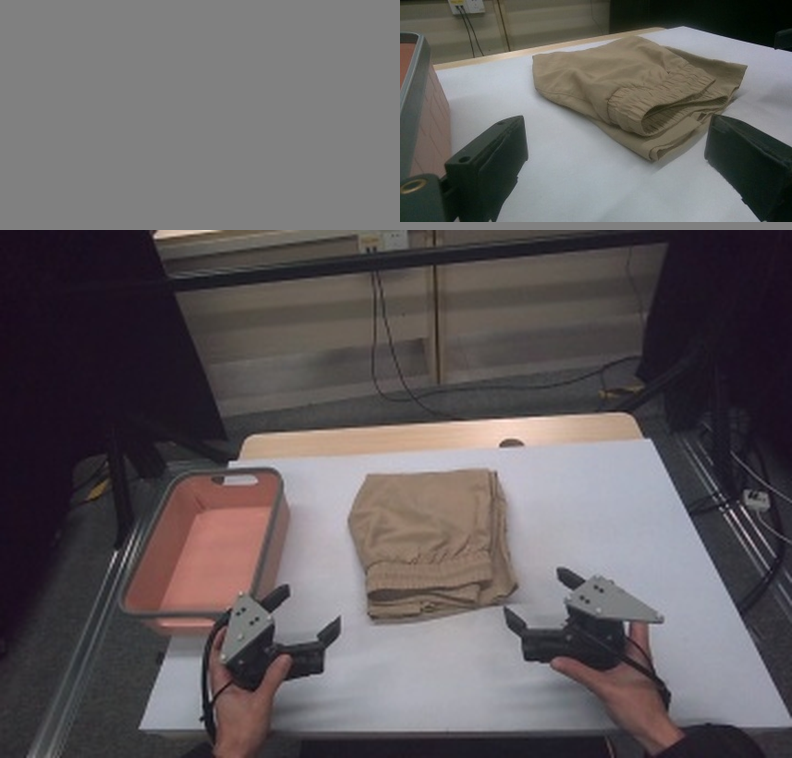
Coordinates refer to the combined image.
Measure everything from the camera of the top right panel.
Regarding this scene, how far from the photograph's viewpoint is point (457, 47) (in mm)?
1191

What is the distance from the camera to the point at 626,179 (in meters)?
0.17

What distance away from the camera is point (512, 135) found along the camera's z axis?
0.261 feet

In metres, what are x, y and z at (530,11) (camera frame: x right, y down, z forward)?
(-0.449, -0.690, 1.387)

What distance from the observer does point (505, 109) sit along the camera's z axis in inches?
10.04

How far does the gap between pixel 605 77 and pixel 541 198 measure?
6.61 inches

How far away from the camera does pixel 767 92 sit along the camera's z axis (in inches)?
11.87

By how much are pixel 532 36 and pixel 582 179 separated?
151.3cm

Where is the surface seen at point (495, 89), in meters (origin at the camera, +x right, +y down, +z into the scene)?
(-0.150, -0.032, 0.297)

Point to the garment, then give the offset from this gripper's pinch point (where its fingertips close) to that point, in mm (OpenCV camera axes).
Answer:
(631, 88), offset (30, -32, 113)

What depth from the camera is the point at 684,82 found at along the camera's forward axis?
0.884 feet

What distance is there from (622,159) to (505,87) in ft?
0.69

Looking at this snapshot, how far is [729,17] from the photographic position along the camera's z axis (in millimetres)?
929

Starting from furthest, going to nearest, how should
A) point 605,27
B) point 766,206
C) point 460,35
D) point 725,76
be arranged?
point 605,27, point 460,35, point 725,76, point 766,206

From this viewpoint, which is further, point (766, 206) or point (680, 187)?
point (680, 187)

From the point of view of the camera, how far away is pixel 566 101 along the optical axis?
250 mm

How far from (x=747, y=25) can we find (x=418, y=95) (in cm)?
111.6

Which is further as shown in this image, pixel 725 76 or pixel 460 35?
pixel 460 35
